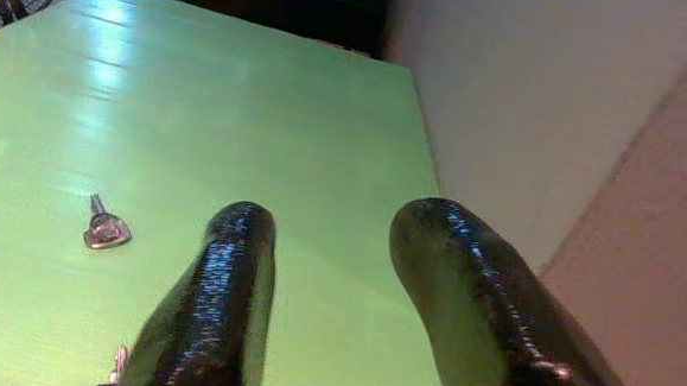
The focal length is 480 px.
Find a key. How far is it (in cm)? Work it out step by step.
Pixel: (108, 229)
Opposite edges: (85, 242), (112, 215)
Apparent size = √((112 − 85)² + (242 − 215)²) = 38 px
Physical size ≈ 2.5 cm
Depth = focal length × physical size ÷ apparent size = 480 × 2.5 ÷ 38 = 31.6 cm
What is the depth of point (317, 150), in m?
0.443
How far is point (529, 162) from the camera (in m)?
0.310
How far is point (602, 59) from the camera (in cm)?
26.1
